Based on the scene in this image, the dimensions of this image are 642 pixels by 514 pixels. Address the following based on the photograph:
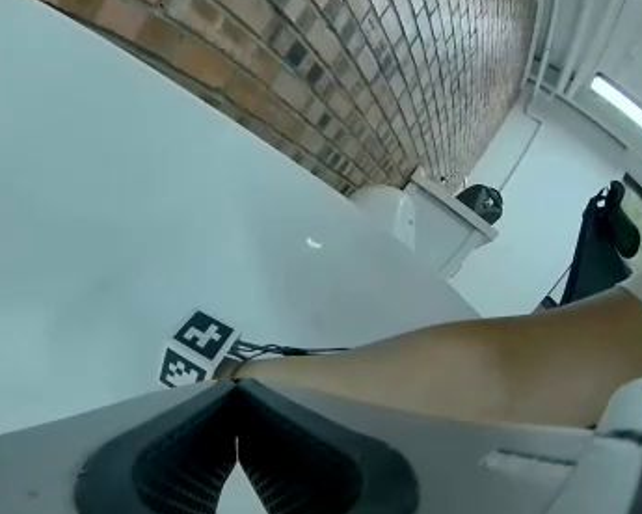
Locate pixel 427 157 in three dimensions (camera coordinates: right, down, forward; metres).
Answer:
(0.560, -0.491, 1.428)

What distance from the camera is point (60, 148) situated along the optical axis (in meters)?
0.21

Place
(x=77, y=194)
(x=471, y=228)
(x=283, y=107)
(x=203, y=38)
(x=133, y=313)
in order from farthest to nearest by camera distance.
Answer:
(x=471, y=228) → (x=283, y=107) → (x=133, y=313) → (x=203, y=38) → (x=77, y=194)

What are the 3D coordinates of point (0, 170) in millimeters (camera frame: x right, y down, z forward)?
(-326, -88, 159)

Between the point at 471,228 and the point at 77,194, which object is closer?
the point at 77,194

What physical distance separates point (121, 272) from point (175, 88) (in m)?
0.29

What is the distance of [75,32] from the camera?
16.1cm

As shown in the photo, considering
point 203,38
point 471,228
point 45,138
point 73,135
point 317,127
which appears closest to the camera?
point 45,138

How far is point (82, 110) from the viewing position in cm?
20.8

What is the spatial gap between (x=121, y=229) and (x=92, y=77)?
8.37 inches

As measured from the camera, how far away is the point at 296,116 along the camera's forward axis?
0.57m

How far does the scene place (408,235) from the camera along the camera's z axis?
3.168 feet

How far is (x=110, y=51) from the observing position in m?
0.20

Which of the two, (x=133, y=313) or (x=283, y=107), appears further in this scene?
(x=283, y=107)

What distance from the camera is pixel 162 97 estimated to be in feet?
0.94

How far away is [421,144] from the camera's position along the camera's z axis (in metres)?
1.25

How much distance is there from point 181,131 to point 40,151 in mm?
190

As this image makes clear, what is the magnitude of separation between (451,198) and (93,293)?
56.19 inches

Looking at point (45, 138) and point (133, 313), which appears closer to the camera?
point (45, 138)

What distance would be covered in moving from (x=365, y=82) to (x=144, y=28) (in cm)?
56.0

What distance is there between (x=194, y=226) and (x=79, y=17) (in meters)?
0.34

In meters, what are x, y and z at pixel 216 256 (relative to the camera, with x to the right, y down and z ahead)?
(-0.181, 0.000, 0.472)

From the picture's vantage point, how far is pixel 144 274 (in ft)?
1.27
